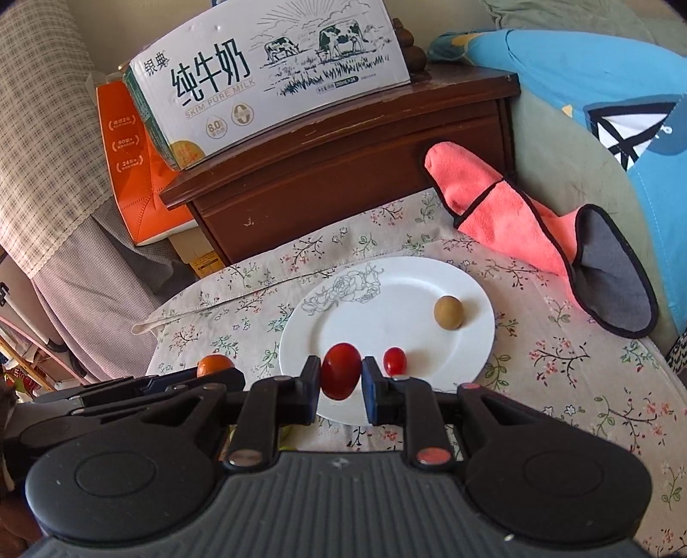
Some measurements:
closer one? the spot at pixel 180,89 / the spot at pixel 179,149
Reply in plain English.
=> The spot at pixel 180,89 is the nearer one.
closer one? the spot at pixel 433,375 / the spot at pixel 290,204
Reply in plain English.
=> The spot at pixel 433,375 is the nearer one.
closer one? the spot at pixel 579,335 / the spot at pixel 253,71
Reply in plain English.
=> The spot at pixel 579,335 is the nearer one.
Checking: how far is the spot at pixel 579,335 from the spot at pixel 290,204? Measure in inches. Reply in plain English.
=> About 14.4 inches.
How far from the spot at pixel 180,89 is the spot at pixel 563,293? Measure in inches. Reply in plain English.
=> approx 20.6 inches
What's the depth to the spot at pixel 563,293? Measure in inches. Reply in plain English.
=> 10.4 inches or so.
